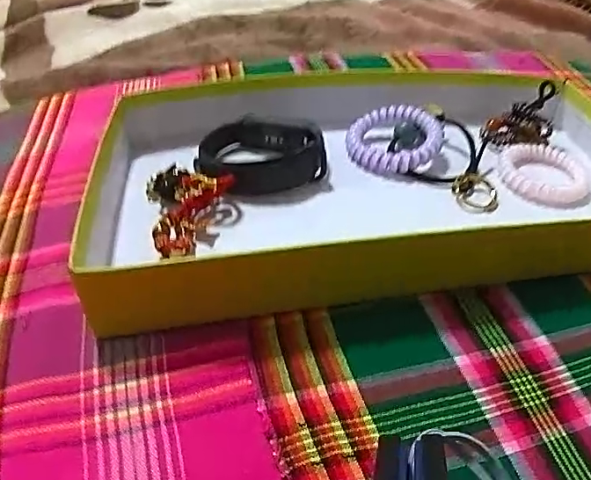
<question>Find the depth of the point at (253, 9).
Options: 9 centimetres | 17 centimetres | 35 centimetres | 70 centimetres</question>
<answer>70 centimetres</answer>
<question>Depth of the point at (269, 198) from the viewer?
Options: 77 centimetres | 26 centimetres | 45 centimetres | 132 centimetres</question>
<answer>26 centimetres</answer>
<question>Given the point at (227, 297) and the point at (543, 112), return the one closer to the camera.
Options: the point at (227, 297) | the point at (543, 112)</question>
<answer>the point at (227, 297)</answer>
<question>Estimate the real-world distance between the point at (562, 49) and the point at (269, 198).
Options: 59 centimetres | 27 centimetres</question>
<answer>59 centimetres</answer>
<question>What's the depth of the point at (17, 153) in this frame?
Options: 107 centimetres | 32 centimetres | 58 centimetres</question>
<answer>32 centimetres</answer>
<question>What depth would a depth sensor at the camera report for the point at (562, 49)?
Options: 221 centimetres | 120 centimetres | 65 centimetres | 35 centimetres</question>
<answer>65 centimetres</answer>
